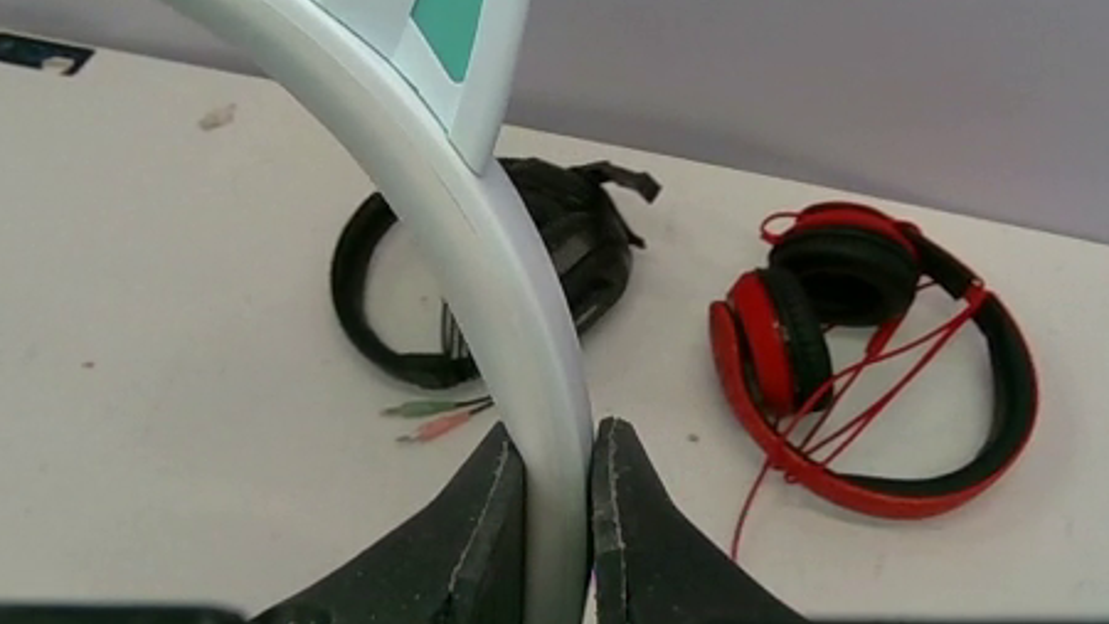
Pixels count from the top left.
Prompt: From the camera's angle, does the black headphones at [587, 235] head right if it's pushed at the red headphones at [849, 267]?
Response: Yes

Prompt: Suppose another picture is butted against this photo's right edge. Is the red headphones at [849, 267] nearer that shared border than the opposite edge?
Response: Yes

